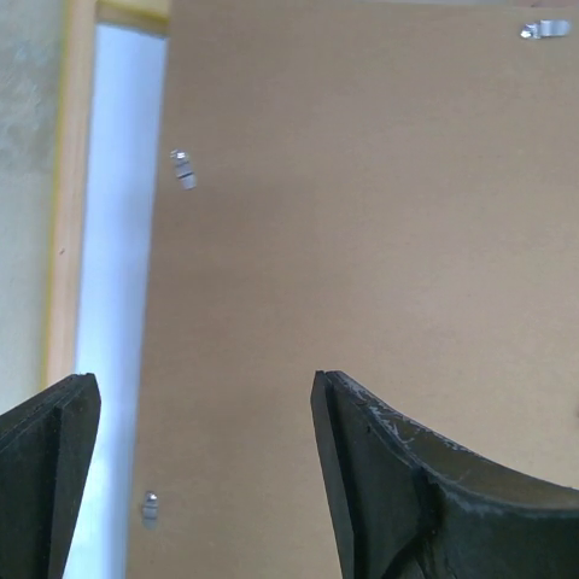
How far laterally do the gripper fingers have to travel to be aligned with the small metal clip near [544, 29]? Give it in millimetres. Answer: Right: 170 millimetres.
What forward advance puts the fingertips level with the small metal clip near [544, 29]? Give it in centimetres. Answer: 20.1 centimetres.
